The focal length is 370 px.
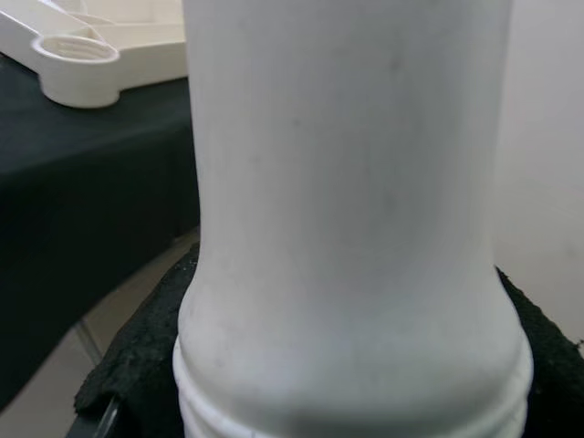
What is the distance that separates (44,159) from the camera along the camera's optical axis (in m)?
0.231

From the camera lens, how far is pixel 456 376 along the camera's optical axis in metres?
0.056

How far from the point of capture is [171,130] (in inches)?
12.00

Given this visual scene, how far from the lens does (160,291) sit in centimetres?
7.0

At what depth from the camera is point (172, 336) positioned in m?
0.063

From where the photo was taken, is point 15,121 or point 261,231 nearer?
point 261,231

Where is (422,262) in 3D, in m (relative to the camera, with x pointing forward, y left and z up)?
(0.062, -0.021, -0.007)

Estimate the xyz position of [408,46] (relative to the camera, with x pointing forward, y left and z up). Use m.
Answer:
(0.053, -0.016, 0.025)

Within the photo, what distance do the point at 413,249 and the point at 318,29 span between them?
0.122 feet

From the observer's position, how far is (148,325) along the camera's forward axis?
0.063 m

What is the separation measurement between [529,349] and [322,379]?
0.036 metres

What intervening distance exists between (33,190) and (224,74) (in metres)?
0.210

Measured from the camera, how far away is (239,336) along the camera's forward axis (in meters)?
0.057

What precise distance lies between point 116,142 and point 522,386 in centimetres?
27.8

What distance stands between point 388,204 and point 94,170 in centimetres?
24.2

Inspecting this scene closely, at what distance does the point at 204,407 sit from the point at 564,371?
56 mm

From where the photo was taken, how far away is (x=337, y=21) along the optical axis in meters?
0.052

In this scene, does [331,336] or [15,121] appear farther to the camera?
[15,121]

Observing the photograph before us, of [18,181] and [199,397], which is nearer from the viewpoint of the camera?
[199,397]

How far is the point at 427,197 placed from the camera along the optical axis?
0.199 ft

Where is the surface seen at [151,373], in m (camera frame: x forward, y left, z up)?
(0.058, 0.022, -0.024)
